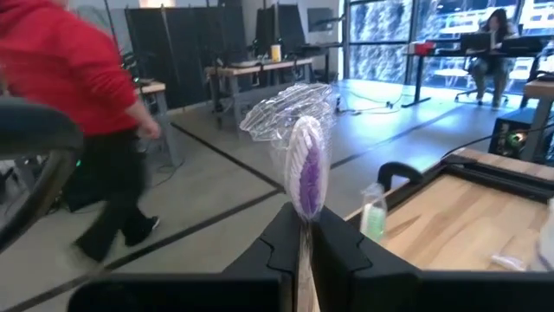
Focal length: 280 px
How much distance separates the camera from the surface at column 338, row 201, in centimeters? 218.7 cm
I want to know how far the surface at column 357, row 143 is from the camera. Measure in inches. 124.8 in
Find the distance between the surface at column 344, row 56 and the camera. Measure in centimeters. 542.6 cm
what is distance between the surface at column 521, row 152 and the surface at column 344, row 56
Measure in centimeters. 430.8 cm
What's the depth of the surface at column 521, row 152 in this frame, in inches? 62.3 in
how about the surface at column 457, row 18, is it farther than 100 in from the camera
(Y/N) Y
